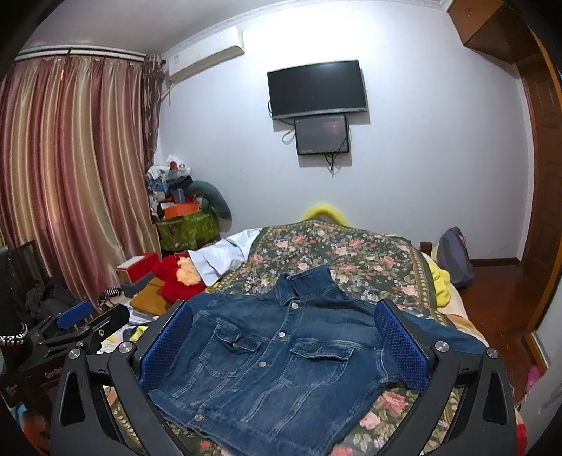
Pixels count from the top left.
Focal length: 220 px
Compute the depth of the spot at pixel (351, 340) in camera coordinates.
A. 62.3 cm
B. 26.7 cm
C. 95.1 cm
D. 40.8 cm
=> D
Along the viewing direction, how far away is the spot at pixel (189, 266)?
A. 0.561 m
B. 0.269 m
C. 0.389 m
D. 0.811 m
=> D
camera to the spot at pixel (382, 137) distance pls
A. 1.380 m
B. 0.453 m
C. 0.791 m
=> A
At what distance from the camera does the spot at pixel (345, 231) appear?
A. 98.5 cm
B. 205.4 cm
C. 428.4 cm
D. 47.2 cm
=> A
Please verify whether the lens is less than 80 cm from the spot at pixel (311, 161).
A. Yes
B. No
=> B
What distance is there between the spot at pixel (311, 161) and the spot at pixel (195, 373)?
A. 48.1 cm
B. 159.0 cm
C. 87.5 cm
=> B
